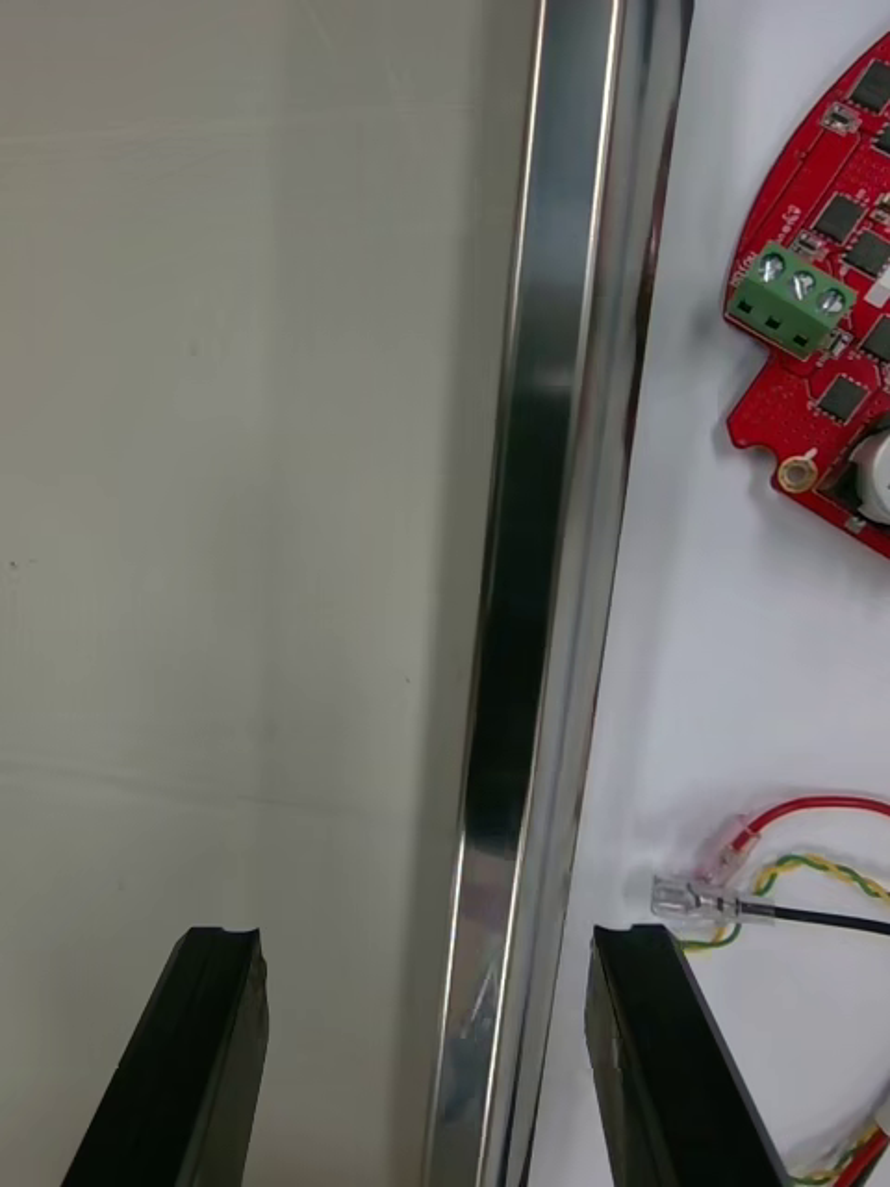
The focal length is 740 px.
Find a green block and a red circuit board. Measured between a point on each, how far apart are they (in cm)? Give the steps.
Green block: at (792, 303), depth ≈ 10.7 cm
Red circuit board: at (839, 141), depth ≈ 11.2 cm
Gap in the image plane ≈ 2.9 cm
Depth gap = 11.2 − 10.7 = 0.5 cm
Total distance = √(gap in the image plane² + depth gap²) = √(2.9² + 0.5²) = 2.9 cm
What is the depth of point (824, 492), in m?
0.120
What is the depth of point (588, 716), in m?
0.137
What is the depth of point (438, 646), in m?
0.142
